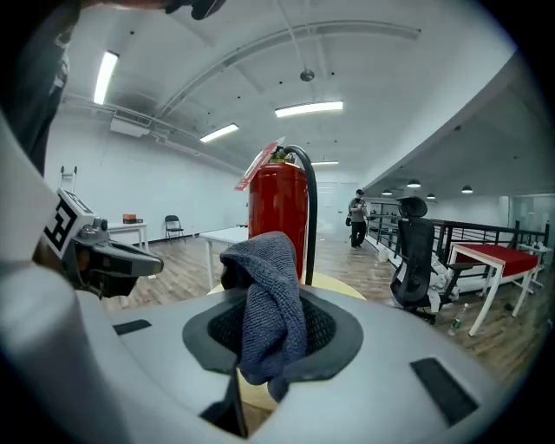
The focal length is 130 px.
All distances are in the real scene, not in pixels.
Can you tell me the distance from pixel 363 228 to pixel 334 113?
3.26 meters

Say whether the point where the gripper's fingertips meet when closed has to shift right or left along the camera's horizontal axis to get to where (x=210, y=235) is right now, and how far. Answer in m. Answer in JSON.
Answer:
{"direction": "left", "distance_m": 0.655}

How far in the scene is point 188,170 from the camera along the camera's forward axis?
3.84m

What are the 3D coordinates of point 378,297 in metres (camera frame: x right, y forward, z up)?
(1.334, 1.301, -0.995)

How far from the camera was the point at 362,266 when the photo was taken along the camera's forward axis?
222.2cm

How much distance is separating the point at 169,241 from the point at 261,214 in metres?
4.47

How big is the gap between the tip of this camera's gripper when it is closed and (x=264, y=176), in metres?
0.18

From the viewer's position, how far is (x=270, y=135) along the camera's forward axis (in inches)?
167.54

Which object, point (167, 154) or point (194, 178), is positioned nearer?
point (167, 154)

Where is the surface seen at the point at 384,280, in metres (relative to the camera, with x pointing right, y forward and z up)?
(1.752, 1.645, -0.968)

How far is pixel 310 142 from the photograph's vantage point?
4655 mm

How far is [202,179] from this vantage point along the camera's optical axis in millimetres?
4375

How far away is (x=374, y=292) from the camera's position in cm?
140.5

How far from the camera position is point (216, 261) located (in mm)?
2386

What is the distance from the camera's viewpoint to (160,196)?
10.225 feet

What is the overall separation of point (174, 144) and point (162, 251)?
2.95 meters

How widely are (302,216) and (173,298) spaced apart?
5.925 feet

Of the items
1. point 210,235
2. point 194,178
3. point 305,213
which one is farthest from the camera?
point 194,178

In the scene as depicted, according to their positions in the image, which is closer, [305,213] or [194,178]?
[305,213]

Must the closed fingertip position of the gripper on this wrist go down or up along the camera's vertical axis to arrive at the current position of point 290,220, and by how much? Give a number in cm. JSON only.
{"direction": "up", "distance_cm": 5.2}

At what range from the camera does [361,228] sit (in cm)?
320.1

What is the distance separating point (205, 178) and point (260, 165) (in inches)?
204.25

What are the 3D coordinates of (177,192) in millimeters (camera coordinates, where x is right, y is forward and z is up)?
(-3130, 3584, 875)

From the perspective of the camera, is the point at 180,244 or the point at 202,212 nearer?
the point at 180,244

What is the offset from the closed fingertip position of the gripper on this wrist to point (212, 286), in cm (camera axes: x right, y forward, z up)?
(-71.3, 121.0, -70.0)

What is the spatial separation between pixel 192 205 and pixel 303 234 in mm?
4889

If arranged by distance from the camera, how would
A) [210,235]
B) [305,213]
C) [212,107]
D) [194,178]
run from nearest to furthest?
[305,213], [210,235], [212,107], [194,178]
